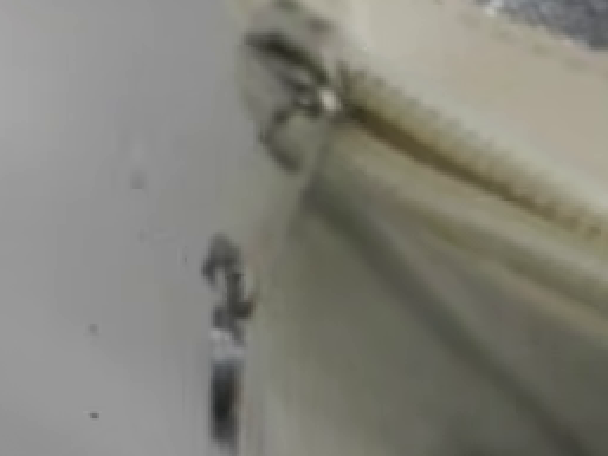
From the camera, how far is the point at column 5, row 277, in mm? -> Approximately 223 millimeters.
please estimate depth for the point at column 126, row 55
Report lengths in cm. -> Approximately 25.3 centimeters.
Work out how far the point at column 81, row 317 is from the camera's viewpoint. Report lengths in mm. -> Approximately 220 millimeters.
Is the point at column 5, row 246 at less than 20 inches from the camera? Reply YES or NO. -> YES.
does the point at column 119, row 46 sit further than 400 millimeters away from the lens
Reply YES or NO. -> NO.
